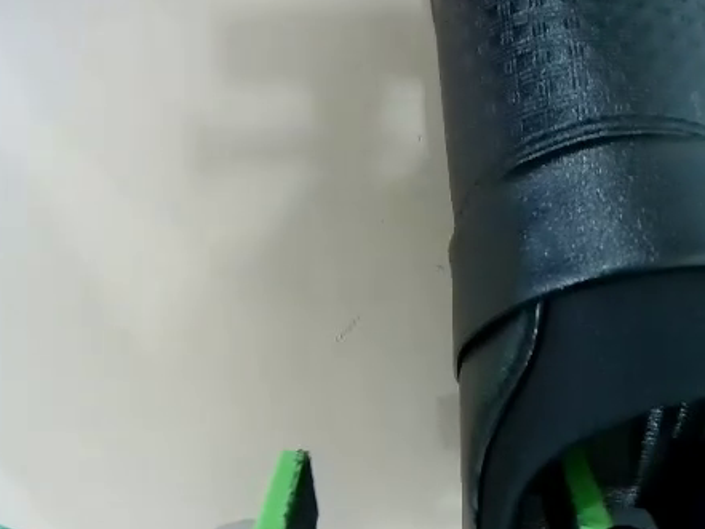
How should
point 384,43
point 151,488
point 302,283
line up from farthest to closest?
1. point 151,488
2. point 302,283
3. point 384,43

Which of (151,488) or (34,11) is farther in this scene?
(151,488)

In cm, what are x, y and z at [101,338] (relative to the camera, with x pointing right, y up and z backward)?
(-8.8, -2.4, -18.7)

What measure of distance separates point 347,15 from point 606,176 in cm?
9.4

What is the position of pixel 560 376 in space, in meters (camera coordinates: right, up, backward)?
(0.031, -0.017, -0.083)

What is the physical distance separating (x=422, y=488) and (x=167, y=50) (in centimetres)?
16.7

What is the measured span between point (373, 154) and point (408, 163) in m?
0.010

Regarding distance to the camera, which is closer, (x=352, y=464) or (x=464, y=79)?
(x=464, y=79)

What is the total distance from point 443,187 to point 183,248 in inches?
3.18

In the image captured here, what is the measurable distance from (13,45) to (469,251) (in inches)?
6.36

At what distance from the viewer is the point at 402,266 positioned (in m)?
0.170

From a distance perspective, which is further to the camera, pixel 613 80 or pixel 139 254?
pixel 139 254

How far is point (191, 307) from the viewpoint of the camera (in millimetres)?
180

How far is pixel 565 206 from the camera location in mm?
87

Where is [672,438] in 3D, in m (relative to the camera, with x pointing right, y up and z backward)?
(0.066, -0.036, -0.103)

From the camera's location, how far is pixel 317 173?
16.4 centimetres

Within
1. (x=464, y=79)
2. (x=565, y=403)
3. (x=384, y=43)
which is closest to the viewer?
(x=565, y=403)

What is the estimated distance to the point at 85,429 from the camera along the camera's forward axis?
201mm

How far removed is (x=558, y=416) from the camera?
8.2cm

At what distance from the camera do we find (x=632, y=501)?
0.109 meters

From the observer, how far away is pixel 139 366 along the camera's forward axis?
0.189 m

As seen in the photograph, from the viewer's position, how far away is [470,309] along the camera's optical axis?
97 mm
